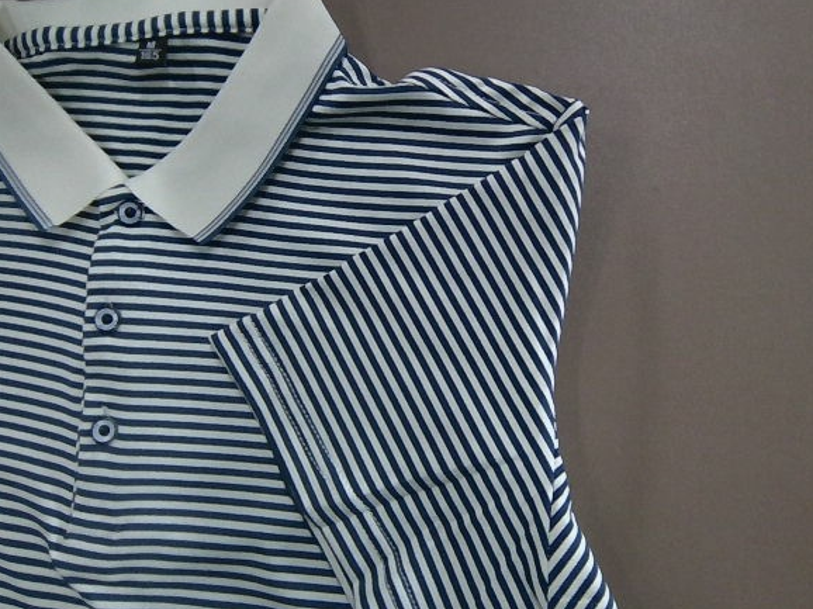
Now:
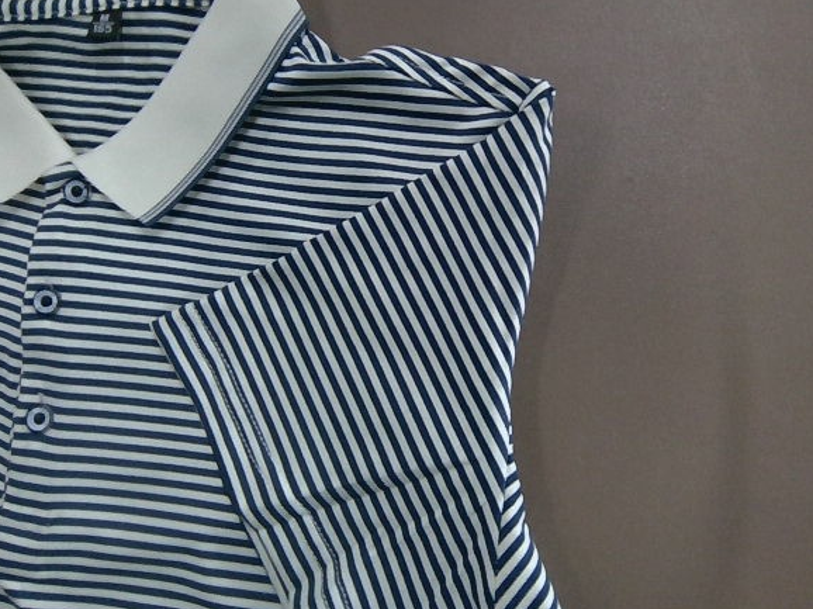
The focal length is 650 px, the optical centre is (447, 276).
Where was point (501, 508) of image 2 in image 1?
[551, 498]
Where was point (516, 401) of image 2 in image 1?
[560, 398]
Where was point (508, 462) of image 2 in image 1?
[555, 455]
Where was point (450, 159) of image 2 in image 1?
[490, 174]
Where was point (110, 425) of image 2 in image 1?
[174, 434]
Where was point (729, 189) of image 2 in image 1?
[749, 196]
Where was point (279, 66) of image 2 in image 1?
[322, 90]
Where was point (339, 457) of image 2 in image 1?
[396, 457]
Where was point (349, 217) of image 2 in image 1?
[396, 231]
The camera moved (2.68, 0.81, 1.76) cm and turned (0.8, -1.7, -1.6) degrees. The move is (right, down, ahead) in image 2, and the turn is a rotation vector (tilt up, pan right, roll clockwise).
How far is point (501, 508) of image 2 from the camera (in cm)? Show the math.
In image 1: (551, 498)
Lens distortion: small
With the camera's turn undone = (551, 498) rotated by (-0.8, 1.7, 1.6) degrees = (565, 512)
Shift in x = 565 - 501 = 64 px
Pixels from centre = 565 - 447 = 118 px
Depth = (focal length * move right - pixels from centre * move ahead) / shift = (650 * 2.68 - 118 * 1.76) / 64 = (1742 - 207.68) / 64 = 1534.32 / 64 = 24.0 cm
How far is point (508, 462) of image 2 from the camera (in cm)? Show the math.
In image 1: (555, 455)
Lens distortion: small
With the camera's turn undone = (555, 455) rotated by (-0.8, 1.7, 1.6) degrees = (570, 469)
Shift in x = 570 - 508 = 62 px
Pixels from centre = 570 - 447 = 123 px
Depth = (focal length * move right - pixels from centre * move ahead) / shift = (650 * 2.68 - 123 * 1.76) / 62 = (1742 - 216.48) / 62 = 1525.52 / 62 = 24.6 cm
